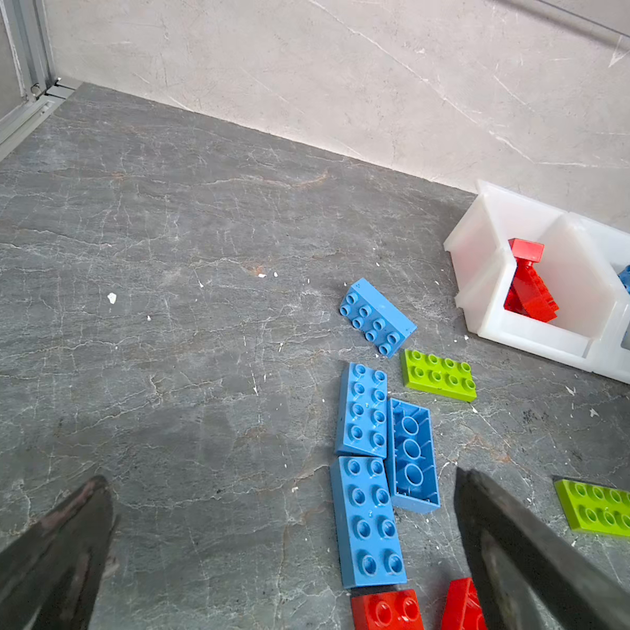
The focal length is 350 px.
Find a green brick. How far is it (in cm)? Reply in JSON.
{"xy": [601, 510], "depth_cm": 26.8}
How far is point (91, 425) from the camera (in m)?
0.223
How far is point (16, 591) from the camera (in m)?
0.062
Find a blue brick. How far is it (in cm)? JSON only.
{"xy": [364, 508], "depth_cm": 21.6}
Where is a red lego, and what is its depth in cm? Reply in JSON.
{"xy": [385, 611], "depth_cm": 18.8}
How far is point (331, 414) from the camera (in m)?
0.271
